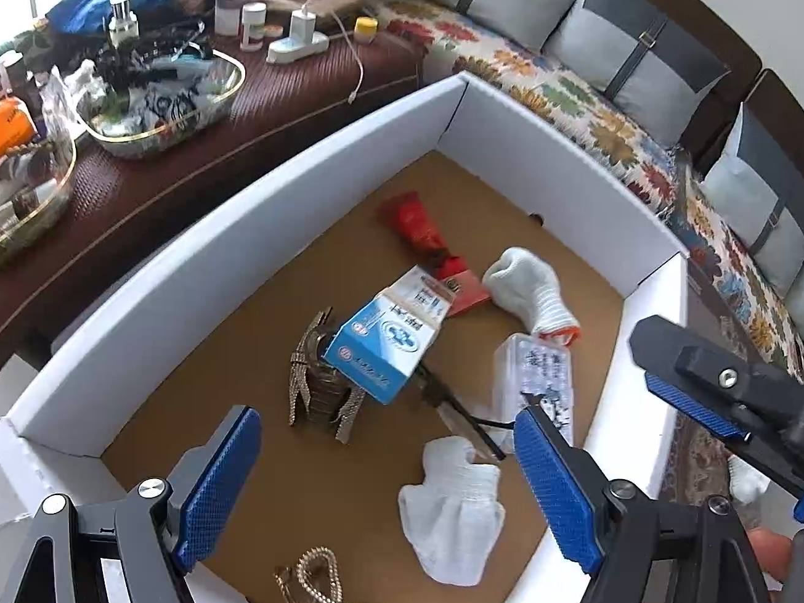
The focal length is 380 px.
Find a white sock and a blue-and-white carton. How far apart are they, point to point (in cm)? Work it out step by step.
White sock: pixel (451, 505), depth ≈ 20.3 cm
Blue-and-white carton: pixel (381, 338), depth ≈ 19.3 cm
Gap in the image plane ≈ 11.0 cm
Depth gap = 20.3 - 19.3 = 1.0 cm
Total distance = √(gap in the image plane² + depth gap²) = √(11.0² + 1.0²) = 11.0 cm
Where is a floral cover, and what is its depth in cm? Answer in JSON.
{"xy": [566, 109], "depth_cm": 78.3}
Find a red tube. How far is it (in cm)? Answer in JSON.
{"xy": [421, 233], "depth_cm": 31.8}
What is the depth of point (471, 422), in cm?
25.1
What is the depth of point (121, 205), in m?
0.374
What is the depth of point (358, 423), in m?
0.256
